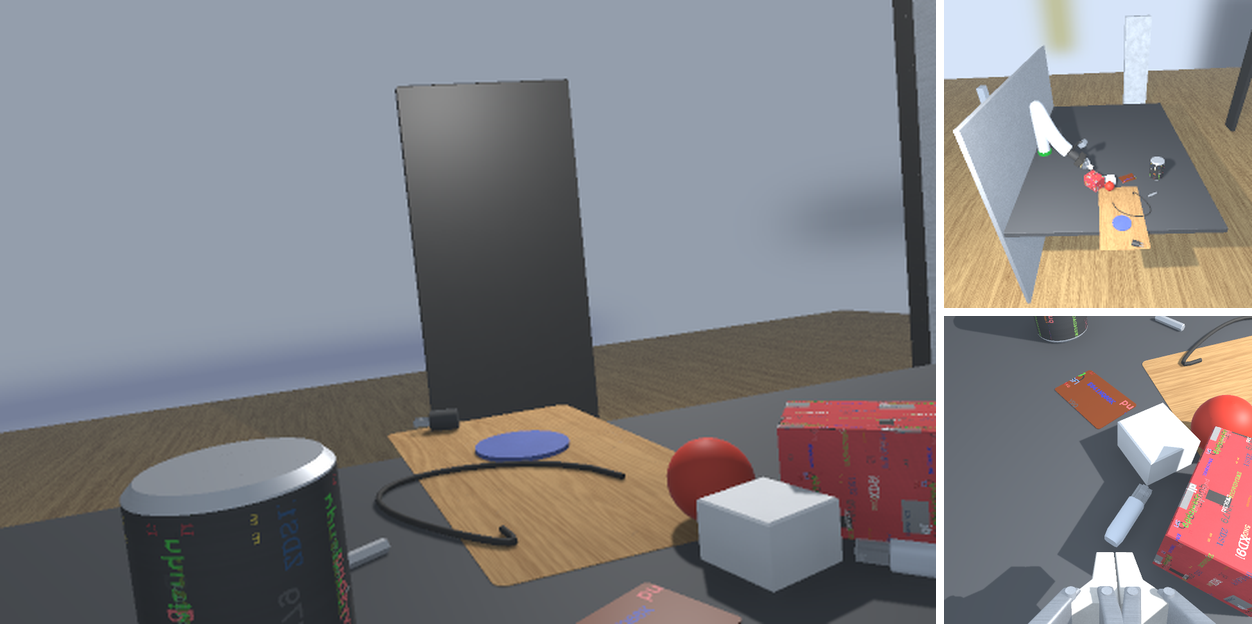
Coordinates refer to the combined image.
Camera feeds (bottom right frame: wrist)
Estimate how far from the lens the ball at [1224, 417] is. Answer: 19.6 centimeters
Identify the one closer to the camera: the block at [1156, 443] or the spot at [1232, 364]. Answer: the block at [1156, 443]
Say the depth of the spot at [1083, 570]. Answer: 18.6 centimeters
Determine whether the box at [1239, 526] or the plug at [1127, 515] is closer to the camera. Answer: the box
